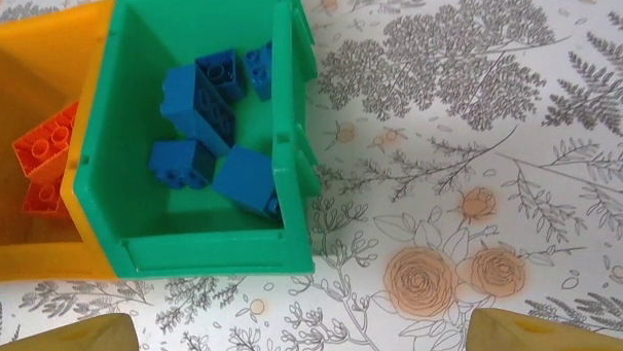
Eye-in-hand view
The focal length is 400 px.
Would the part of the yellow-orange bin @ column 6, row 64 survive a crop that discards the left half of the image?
no
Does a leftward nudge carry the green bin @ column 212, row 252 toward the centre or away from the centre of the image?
away from the centre
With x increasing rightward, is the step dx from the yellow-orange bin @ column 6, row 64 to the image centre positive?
yes
